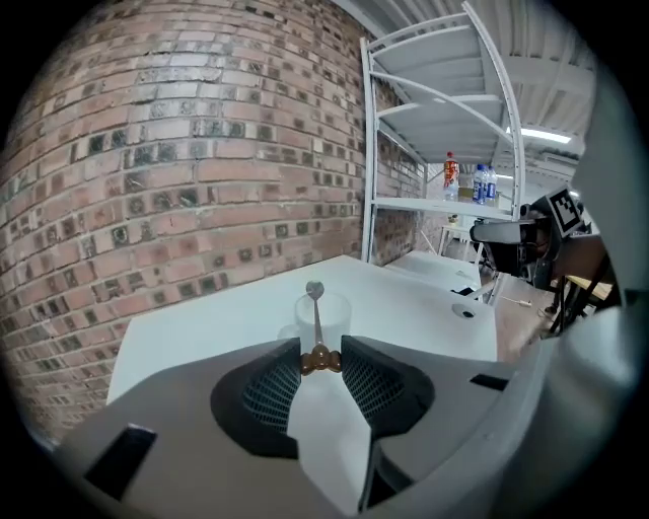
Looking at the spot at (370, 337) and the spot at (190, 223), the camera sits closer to the spot at (370, 337).
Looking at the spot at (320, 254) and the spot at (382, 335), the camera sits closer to the spot at (382, 335).
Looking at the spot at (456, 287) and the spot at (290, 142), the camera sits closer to the spot at (290, 142).
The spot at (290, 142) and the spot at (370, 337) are 58 cm apart.
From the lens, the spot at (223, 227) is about 37 cm away.
